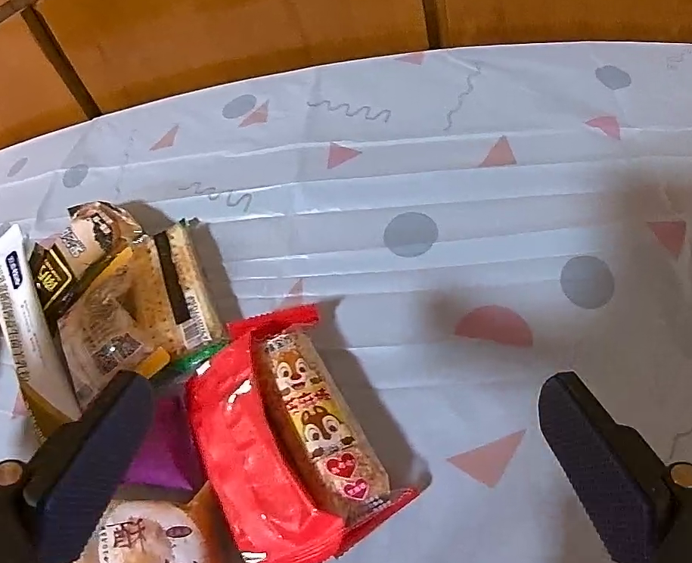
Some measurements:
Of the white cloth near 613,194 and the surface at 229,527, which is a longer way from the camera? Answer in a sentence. Between the white cloth near 613,194 and the surface at 229,527, the object deeper in the scene is the white cloth near 613,194.
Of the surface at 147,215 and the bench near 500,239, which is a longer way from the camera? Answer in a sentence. Between the surface at 147,215 and the bench near 500,239, the object deeper in the scene is the surface at 147,215.
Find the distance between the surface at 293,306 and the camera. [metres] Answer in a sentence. From the viewpoint of this photo, the surface at 293,306 is 0.255 m away.
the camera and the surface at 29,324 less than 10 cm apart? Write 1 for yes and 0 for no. 0
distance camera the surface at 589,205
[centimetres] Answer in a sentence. The surface at 589,205 sits 24.4 cm from the camera.
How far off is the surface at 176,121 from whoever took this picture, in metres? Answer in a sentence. The surface at 176,121 is at a depth of 0.381 m.
